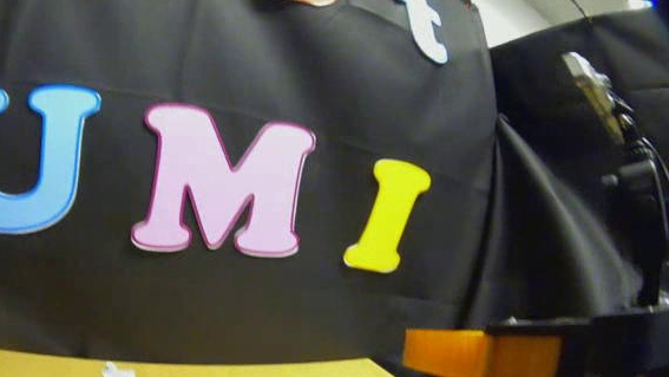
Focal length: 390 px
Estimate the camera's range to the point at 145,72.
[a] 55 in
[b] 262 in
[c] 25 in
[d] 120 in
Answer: c
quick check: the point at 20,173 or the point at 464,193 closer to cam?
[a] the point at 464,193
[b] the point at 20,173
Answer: b
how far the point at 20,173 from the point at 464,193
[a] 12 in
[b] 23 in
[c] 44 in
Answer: c
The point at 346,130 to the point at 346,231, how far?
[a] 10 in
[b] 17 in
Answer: a
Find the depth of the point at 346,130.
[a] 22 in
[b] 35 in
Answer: b
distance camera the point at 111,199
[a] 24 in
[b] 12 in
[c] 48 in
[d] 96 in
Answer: a
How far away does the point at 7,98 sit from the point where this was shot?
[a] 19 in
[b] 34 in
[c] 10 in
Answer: a
